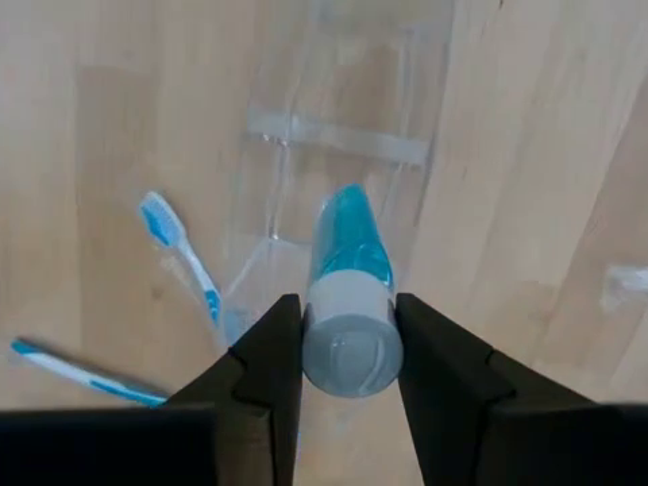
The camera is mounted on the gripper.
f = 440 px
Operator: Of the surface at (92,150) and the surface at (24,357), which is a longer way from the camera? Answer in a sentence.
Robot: Between the surface at (24,357) and the surface at (92,150), the one that lies farther from the camera is the surface at (24,357).
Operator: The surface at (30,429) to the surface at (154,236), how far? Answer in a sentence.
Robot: The real-world distance between the surface at (30,429) and the surface at (154,236) is approximately 23.5 centimetres.
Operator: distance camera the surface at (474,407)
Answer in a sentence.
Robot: The range from the camera to the surface at (474,407) is 6.4 centimetres.
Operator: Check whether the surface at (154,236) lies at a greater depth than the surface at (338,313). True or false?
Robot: True
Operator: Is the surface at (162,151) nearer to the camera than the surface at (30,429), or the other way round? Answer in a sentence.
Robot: Between the surface at (30,429) and the surface at (162,151), the one closer to the camera is the surface at (30,429).
